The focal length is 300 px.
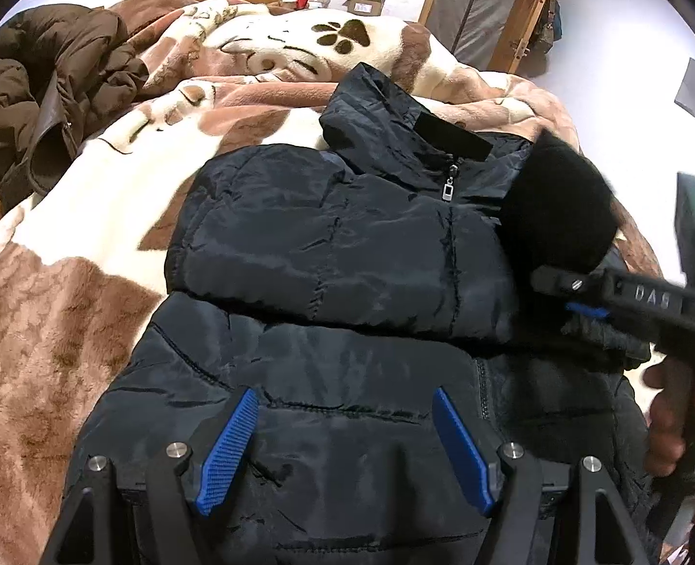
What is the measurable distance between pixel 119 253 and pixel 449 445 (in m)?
0.286

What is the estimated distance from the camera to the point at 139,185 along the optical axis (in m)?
0.266

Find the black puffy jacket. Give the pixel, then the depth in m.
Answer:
(337,249), 0.201 m

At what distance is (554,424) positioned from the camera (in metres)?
0.164

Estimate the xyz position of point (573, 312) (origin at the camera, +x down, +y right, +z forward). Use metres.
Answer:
(0.021, 0.194, 0.200)

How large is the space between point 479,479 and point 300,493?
3.52 inches

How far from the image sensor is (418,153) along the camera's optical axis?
0.299 metres

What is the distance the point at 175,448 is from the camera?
6.4 centimetres

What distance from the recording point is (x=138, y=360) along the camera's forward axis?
13.4 centimetres

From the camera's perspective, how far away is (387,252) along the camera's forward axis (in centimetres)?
20.5

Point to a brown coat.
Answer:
(31,112)

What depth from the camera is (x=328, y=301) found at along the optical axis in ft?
0.600

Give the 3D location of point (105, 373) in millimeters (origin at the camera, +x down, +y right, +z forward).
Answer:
(58, -168, 149)

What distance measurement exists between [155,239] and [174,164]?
0.431 feet

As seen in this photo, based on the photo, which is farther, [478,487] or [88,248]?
[88,248]

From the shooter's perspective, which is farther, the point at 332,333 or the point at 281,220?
the point at 281,220

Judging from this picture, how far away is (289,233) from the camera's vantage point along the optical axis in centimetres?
20.0

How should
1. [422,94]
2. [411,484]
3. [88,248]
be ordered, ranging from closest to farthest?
1. [411,484]
2. [88,248]
3. [422,94]

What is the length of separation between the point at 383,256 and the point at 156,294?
17.5cm
